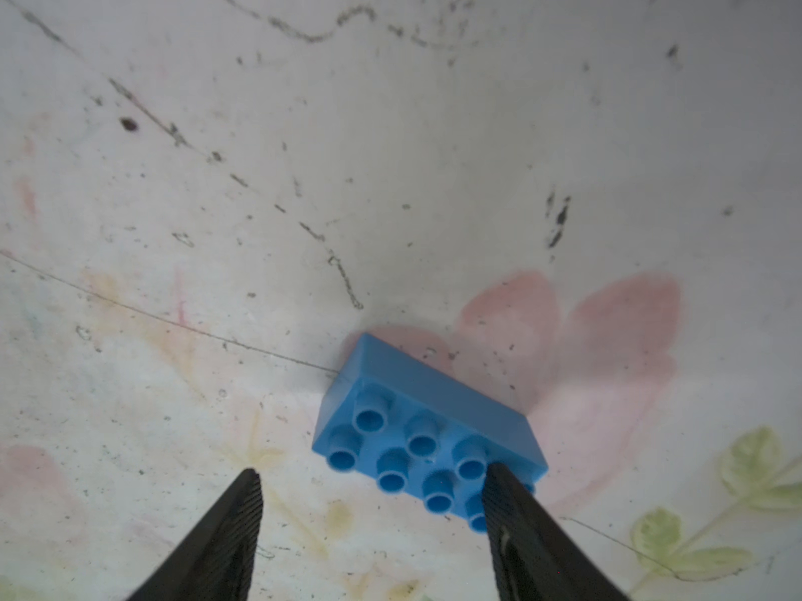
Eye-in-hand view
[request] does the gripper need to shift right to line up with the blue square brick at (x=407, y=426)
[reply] Yes.
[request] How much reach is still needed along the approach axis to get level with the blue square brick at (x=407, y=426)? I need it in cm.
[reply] Around 0.7 centimeters.
